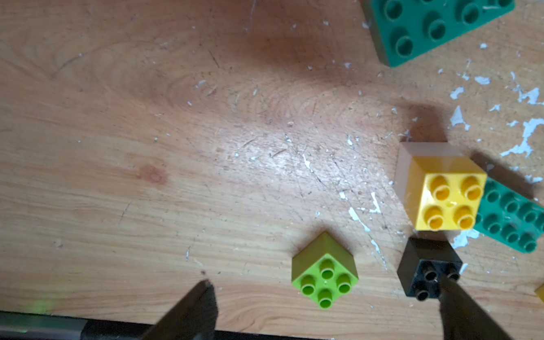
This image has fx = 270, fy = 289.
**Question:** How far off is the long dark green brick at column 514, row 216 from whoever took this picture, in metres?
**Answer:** 0.150

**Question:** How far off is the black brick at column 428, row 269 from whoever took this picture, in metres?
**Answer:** 0.168

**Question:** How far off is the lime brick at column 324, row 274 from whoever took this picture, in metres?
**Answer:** 0.174

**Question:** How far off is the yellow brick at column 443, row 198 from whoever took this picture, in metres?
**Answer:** 0.124

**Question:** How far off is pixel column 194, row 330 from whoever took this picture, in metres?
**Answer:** 0.092

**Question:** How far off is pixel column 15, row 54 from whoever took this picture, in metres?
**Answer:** 0.153

